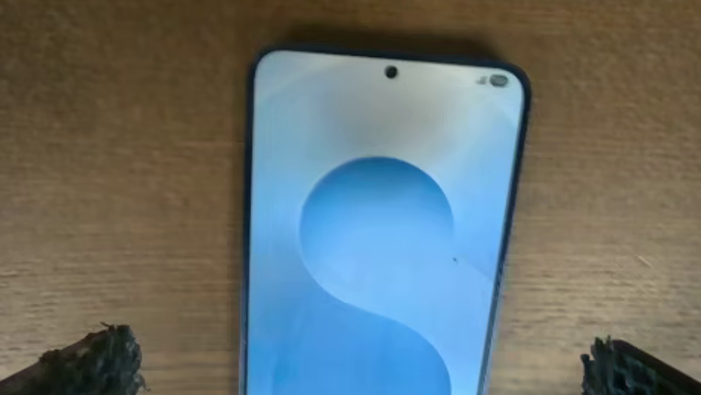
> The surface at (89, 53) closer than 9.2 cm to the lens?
No.
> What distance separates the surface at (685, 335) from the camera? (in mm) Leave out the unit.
157
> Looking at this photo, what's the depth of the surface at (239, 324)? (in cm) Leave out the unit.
15.7
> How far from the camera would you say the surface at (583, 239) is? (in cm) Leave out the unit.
14.9
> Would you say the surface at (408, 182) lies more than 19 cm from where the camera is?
No.
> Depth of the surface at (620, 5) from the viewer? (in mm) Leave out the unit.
132
